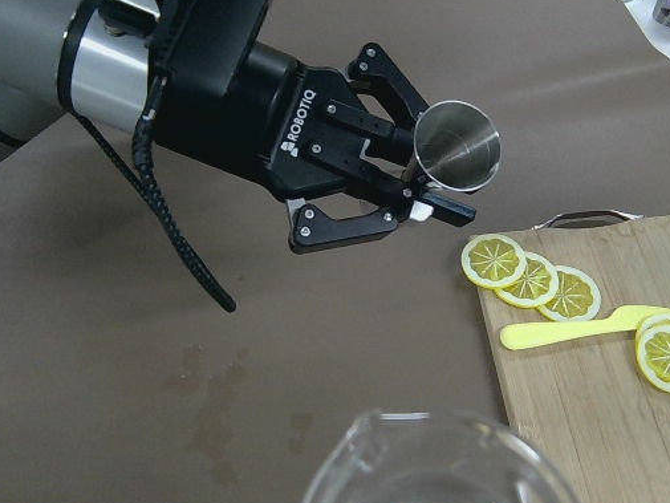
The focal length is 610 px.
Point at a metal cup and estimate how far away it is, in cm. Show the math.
Location: (459, 145)
Opposite edges: (457, 101), (457, 191)
Size in pixels = 191 - 101 = 90 px
Actual size ≈ 5.4 cm
Distance = focal length * actual size / size in pixels = 610 * 5.4 / 90 = 36.6 cm
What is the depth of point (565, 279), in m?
0.54
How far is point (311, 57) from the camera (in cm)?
75.8
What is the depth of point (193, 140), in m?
0.33
